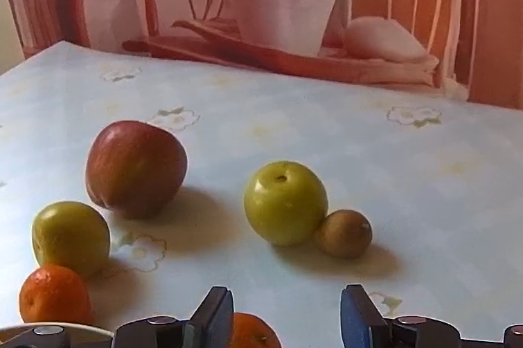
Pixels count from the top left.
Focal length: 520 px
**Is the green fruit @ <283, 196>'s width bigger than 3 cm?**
yep

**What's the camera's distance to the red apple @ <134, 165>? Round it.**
30 cm

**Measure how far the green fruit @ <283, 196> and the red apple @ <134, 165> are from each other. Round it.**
9 cm

